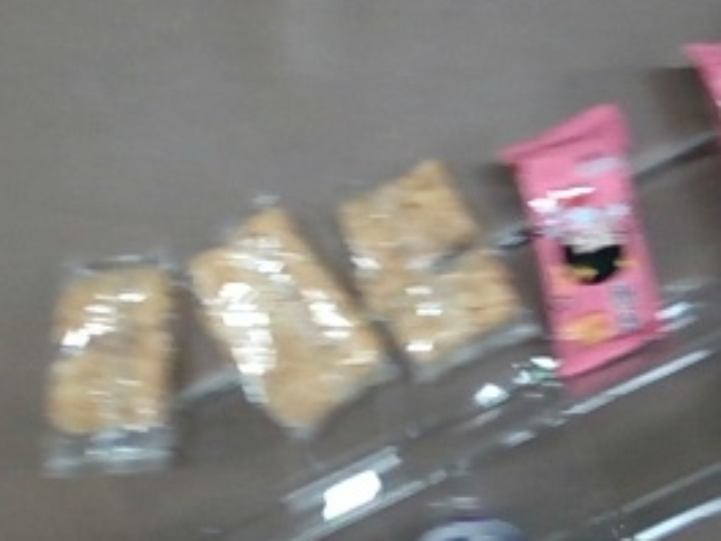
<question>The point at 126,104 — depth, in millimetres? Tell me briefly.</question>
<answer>That's 578 millimeters.</answer>
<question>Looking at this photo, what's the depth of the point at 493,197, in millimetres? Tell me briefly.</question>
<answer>Looks like 577 millimeters.</answer>
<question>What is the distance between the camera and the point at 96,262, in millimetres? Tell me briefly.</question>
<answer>Close to 579 millimeters.</answer>
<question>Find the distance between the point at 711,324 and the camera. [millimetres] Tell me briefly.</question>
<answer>It's about 577 millimeters away.</answer>
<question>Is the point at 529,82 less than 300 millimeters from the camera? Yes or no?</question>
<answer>No.</answer>
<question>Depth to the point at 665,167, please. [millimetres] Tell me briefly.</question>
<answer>576 millimeters, roughly.</answer>
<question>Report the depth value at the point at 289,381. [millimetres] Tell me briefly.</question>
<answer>Close to 538 millimeters.</answer>
